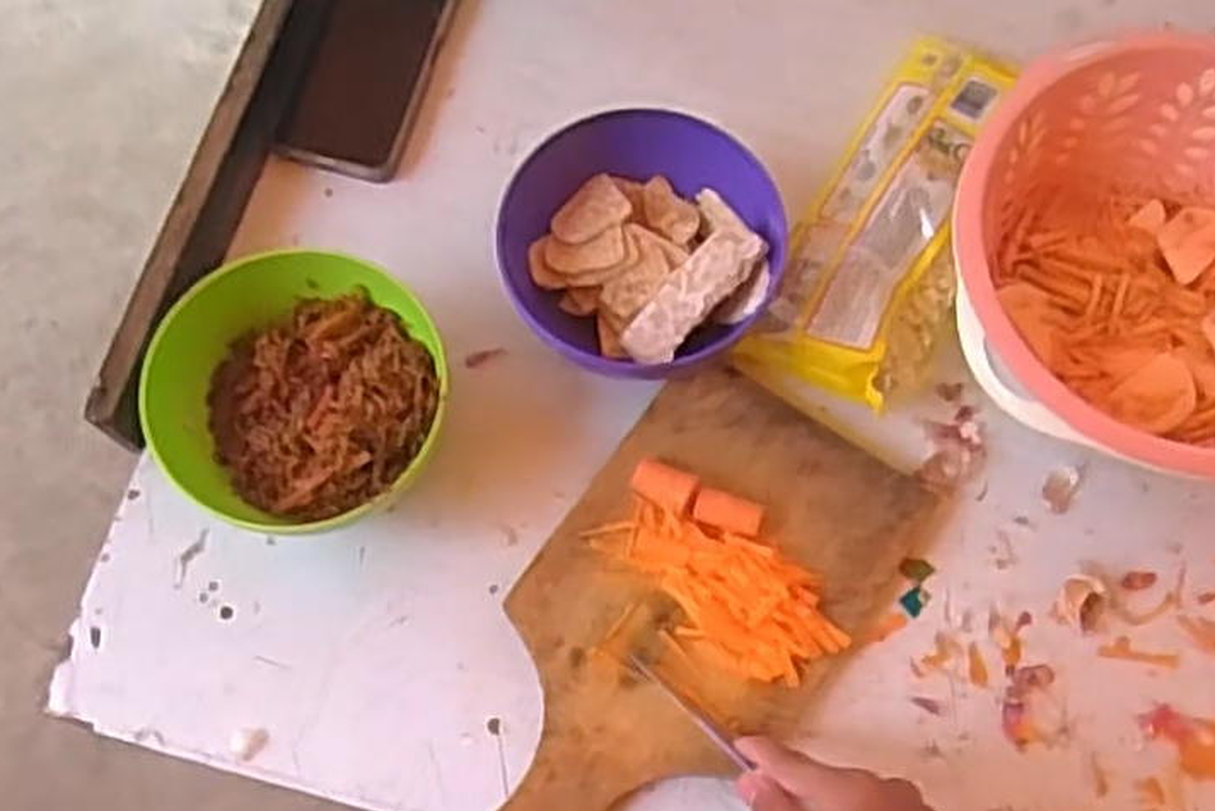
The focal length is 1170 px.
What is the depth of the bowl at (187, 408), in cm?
63.0
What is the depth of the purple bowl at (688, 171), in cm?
65.0
